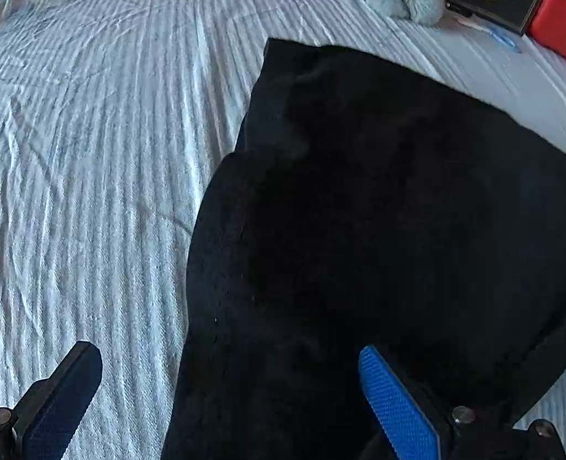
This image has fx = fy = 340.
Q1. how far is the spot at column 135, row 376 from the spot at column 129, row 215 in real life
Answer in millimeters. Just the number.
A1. 82

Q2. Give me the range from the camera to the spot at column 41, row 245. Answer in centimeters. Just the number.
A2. 14.8

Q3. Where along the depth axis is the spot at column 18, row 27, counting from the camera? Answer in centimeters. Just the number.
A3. 25.7

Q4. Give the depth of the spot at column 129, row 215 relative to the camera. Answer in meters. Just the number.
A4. 0.164

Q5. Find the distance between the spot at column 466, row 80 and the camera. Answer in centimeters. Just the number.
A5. 28.3

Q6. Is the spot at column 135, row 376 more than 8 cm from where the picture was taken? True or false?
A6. True.

